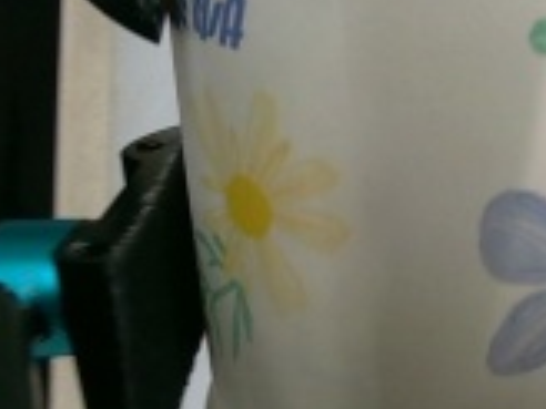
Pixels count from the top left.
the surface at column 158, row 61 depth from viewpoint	19.4 cm
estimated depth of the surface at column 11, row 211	31.9 cm
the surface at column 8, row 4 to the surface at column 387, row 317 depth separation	25.7 cm
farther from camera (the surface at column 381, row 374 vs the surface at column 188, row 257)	The surface at column 188, row 257
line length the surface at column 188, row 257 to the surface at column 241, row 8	3.3 cm
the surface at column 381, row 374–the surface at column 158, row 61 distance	15.1 cm
